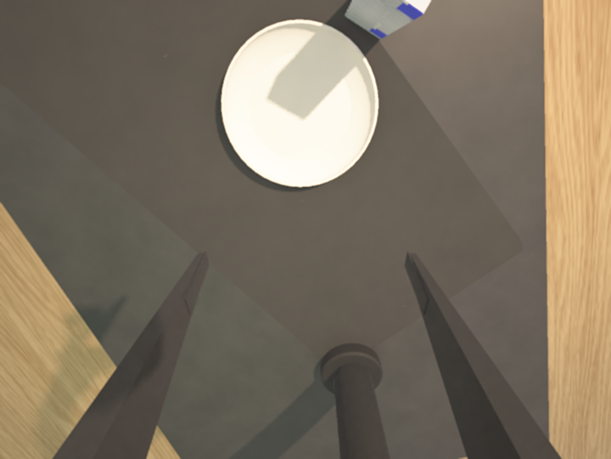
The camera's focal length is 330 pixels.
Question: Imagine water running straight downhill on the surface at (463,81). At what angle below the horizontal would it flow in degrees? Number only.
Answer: 0

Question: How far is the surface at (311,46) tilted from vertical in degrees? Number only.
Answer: 71

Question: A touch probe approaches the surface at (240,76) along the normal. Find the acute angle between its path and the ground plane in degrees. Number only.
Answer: 64

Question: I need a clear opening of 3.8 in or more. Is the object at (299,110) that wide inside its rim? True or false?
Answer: true

